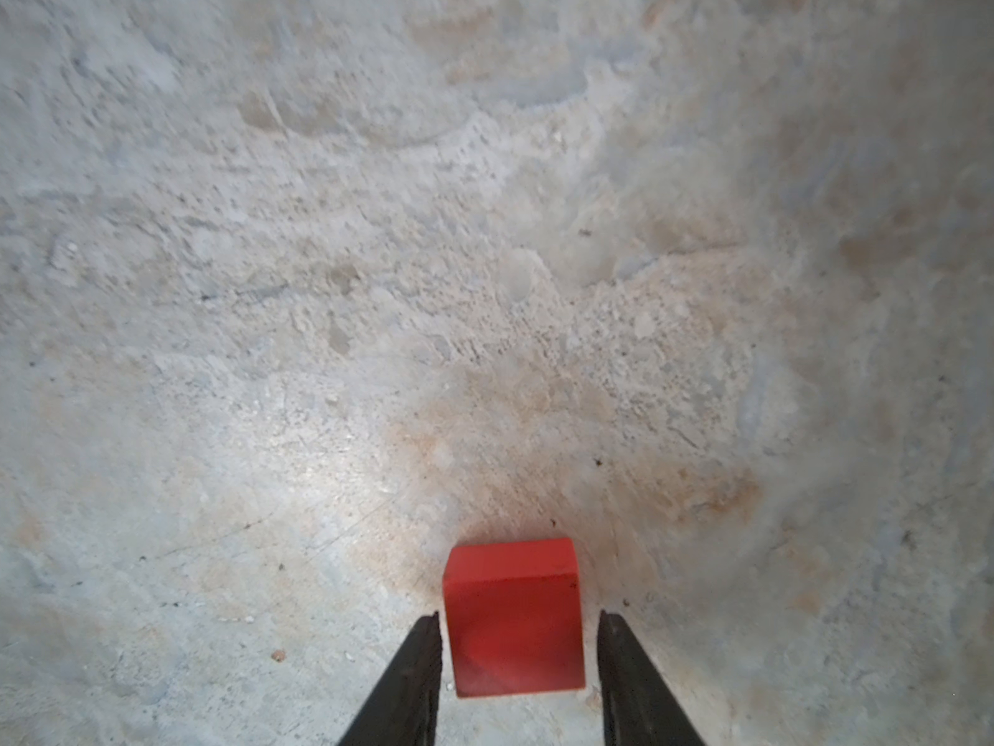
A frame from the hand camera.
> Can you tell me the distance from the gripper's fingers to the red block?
1.3 cm
